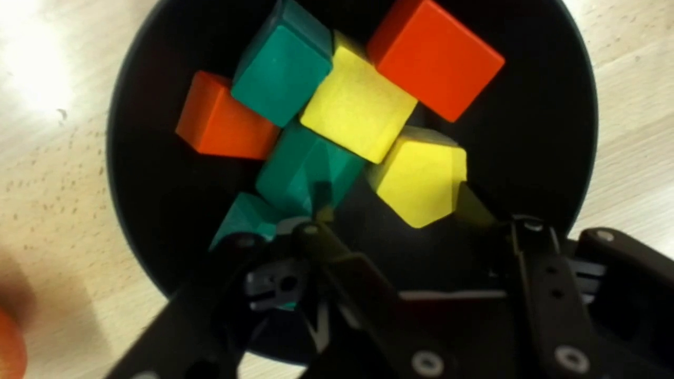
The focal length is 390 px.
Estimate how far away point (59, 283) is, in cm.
21.9
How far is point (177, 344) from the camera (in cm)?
7.8
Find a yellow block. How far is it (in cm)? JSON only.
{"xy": [423, 180], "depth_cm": 16.7}
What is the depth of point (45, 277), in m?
0.217
